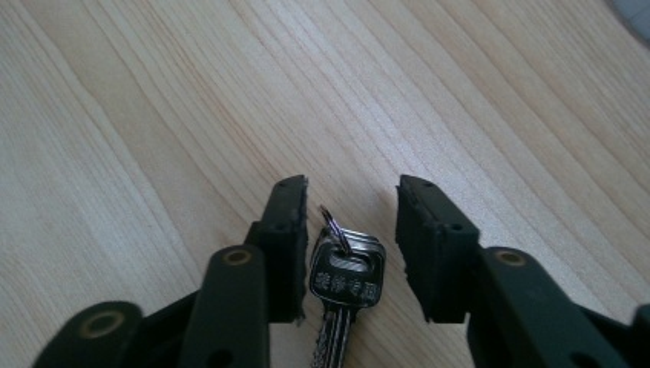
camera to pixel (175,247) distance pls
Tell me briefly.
Depth: 12.5 cm.

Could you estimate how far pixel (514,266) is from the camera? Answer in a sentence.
That's 6.5 cm.

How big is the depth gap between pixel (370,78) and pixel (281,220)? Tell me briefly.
5.2 cm behind.

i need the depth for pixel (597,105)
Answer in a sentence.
I'd estimate 12.2 cm.

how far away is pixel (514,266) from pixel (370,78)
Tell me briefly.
Straight line: 8.7 cm.

